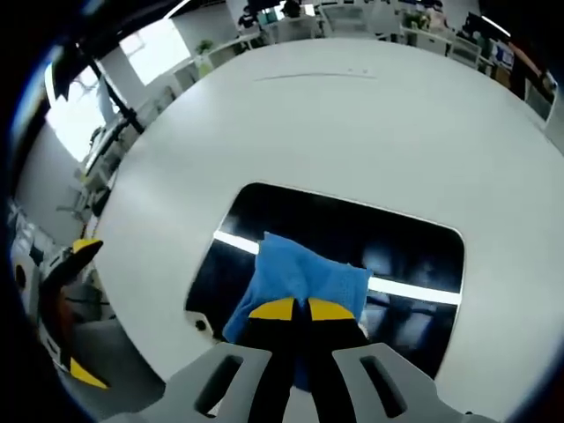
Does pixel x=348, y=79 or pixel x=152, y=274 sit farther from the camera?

pixel x=348, y=79

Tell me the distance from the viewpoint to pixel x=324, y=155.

19.4 centimeters

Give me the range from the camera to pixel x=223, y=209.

19.1 centimeters

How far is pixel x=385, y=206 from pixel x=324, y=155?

8.6 centimeters

